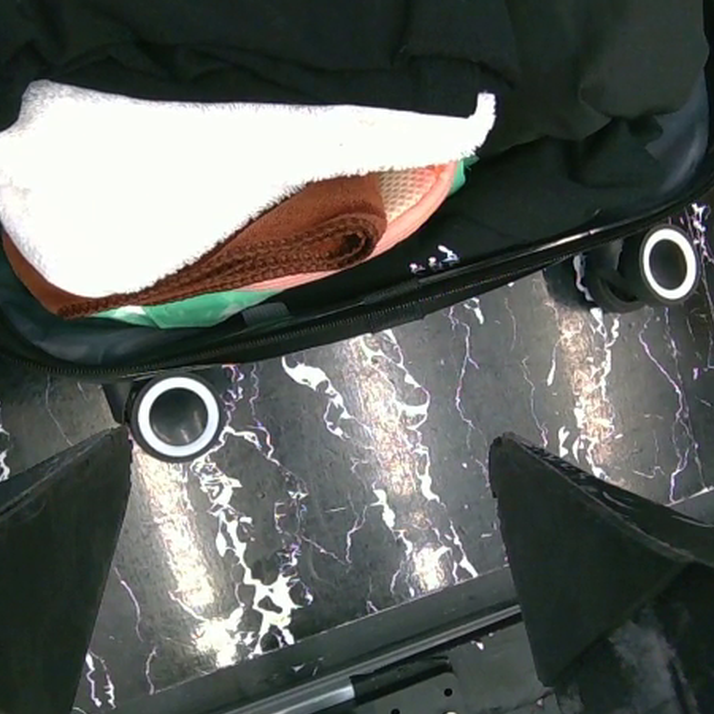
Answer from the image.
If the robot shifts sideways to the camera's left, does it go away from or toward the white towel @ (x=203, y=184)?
toward

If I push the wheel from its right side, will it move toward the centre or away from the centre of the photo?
away from the centre

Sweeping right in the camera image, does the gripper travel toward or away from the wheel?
away from

